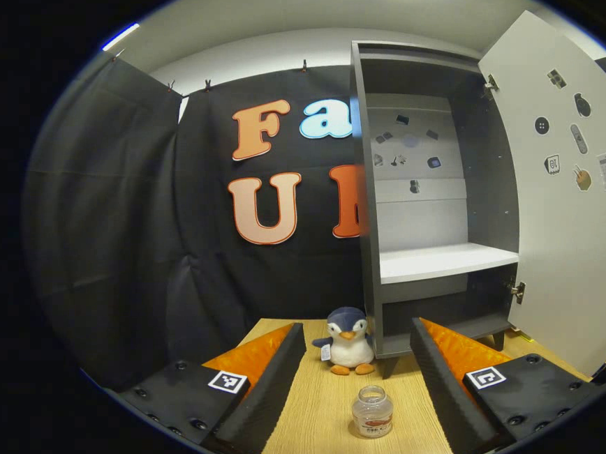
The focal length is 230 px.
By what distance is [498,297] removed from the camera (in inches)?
15.07

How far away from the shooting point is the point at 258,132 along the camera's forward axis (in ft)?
3.00

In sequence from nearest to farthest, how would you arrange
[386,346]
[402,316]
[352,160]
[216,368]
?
[216,368] < [386,346] < [402,316] < [352,160]

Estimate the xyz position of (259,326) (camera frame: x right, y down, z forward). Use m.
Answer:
(-0.201, 0.465, 0.838)

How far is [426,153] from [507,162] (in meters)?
0.30

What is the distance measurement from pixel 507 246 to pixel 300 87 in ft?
3.70

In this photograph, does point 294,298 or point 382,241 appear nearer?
point 382,241

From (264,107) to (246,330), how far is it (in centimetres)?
122.2

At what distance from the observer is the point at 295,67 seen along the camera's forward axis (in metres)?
0.92

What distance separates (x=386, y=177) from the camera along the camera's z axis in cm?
63.9

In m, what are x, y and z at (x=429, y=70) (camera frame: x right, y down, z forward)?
(0.319, -0.505, 0.400)

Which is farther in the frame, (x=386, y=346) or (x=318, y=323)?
(x=318, y=323)

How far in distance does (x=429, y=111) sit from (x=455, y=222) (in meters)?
0.47

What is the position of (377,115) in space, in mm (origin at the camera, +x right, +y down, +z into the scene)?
(234, -436, 642)

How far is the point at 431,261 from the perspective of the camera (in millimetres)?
426

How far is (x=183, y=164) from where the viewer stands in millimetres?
908

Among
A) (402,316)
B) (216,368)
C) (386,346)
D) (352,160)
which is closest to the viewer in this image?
(216,368)

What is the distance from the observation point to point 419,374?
1.316 ft

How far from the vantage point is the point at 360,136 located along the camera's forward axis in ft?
1.26

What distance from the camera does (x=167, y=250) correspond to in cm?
81.7

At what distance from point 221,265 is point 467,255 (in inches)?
37.49

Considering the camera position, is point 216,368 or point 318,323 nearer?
point 216,368

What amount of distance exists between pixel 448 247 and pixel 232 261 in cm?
84.4
